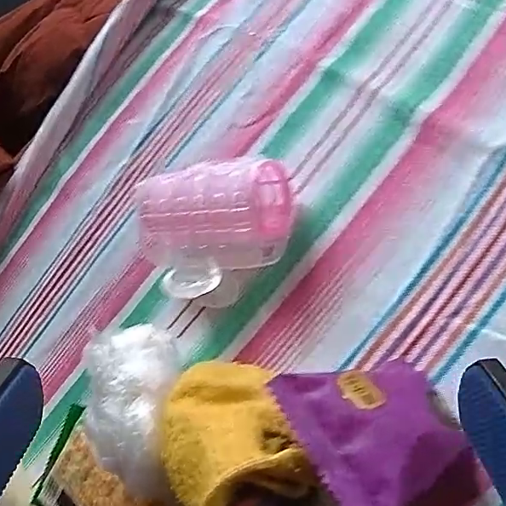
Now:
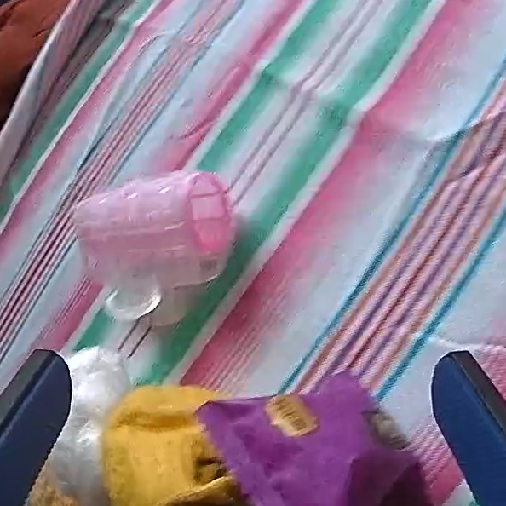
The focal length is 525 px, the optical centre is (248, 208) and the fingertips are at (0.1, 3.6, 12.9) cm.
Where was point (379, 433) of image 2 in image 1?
[440, 413]
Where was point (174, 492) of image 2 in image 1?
[245, 460]
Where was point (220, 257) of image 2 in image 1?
[280, 243]
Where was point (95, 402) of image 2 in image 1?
[148, 377]
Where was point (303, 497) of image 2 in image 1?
[372, 468]
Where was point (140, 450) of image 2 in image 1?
[206, 420]
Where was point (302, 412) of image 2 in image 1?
[371, 388]
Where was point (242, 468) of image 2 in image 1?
[312, 439]
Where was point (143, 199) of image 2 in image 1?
[210, 181]
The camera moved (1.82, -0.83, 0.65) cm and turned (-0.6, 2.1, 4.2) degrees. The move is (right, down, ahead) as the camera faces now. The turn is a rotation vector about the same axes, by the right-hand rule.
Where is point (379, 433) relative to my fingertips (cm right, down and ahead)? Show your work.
Match in image 1: (440, 413)
Lens distortion: too large to triangulate
Estimated depth ~ 12.9 cm
Right of the camera ~ 3.5 cm
Down from the camera ~ 6.1 cm
From the fingertips = (right, down, depth) - fingertips = (3.5, 6.1, 12.9) - (0.1, 3.6, 12.9) = (3.4, 2.5, 0.0) cm
Would the fingertips close on that exact spot? no
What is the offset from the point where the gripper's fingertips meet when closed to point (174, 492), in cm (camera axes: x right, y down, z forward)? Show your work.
Match in image 1: (245, 460)
Lens distortion: too large to triangulate
Estimated depth ~ 11.8 cm
Right of the camera ~ -1.9 cm
Down from the camera ~ 7.2 cm
From the fingertips = (right, down, depth) - fingertips = (-1.9, 7.2, 11.8) - (0.1, 3.6, 12.9) = (-2.0, 3.6, -1.1) cm
Would the fingertips close on that exact spot? no
